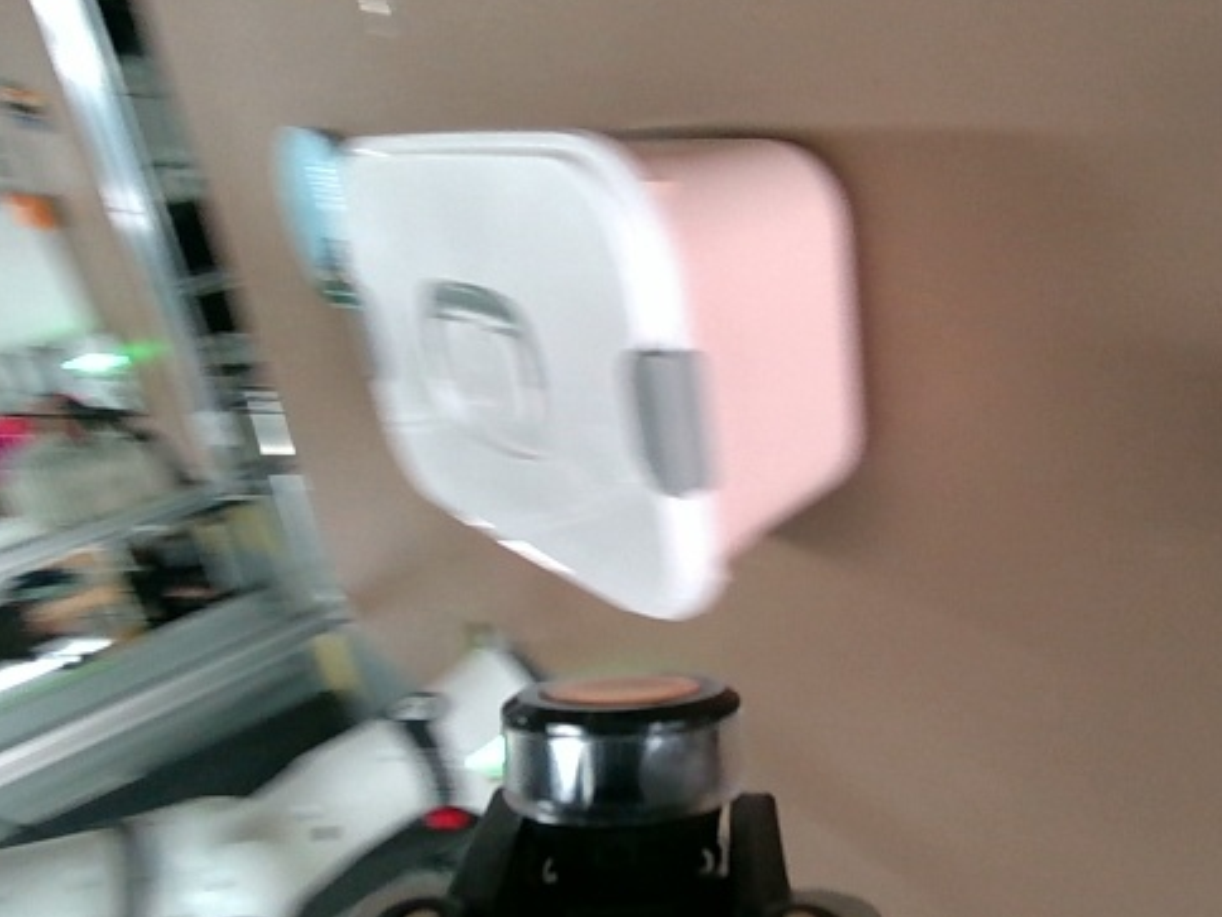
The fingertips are 32.3 centimetres off the table.
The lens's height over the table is 38.4 centimetres.
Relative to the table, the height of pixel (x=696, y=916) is 33.3 centimetres.
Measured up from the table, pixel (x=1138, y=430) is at 0.0 centimetres.
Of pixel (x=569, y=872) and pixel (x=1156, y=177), pixel (x=1156, y=177) is lower.
